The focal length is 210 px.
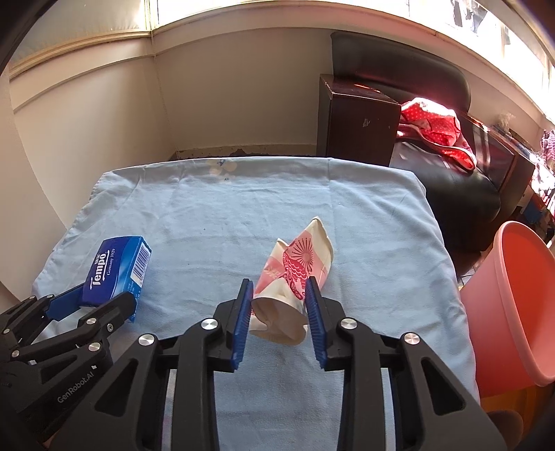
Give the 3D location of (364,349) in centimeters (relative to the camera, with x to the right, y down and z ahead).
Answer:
(2.9, 4.2, 6.0)

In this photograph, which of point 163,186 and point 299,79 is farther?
point 299,79

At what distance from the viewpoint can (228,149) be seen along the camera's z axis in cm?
130.5

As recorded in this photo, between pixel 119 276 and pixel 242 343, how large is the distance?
117mm

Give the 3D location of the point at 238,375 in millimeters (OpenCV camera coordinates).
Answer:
(-28, 100, 118)

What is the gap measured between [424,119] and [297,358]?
2.874 feet

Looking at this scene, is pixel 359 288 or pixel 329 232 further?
pixel 329 232

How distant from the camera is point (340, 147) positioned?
1.665 feet

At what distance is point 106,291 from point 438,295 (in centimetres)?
26.9

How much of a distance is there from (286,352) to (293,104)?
1.220 meters

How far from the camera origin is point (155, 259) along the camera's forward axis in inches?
7.40

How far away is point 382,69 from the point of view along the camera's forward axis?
27.01 inches

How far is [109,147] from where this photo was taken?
706 mm

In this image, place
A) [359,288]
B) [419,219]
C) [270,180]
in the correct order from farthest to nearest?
[270,180], [419,219], [359,288]

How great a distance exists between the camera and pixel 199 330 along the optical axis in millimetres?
72

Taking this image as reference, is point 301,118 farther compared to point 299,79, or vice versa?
point 301,118

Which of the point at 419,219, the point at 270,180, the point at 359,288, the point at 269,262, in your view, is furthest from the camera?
the point at 270,180

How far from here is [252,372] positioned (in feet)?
0.395

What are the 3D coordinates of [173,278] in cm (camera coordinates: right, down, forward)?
(-9.5, 4.5, 17.4)

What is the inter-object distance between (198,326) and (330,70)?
4.030ft

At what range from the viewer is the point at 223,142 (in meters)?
1.283

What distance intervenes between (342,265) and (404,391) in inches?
5.37

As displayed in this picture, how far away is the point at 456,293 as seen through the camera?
0.436 ft
